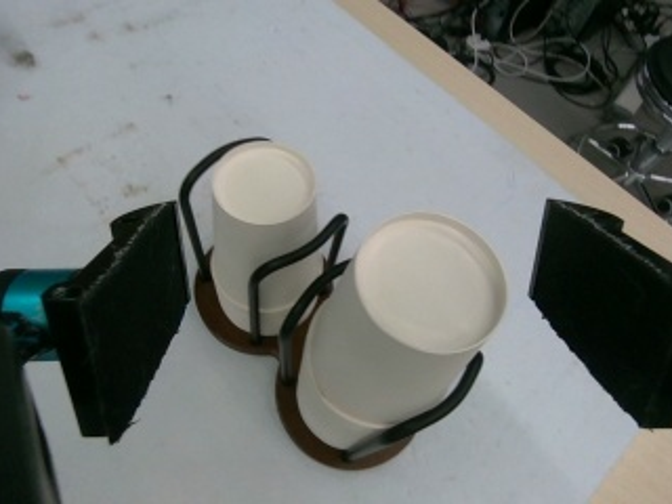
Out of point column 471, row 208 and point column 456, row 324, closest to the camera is point column 456, row 324.
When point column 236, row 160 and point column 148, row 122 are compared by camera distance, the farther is point column 148, row 122.
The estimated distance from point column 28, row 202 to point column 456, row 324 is 0.382 metres.
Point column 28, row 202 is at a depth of 0.377 metres.
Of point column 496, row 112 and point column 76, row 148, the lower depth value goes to point column 76, row 148.
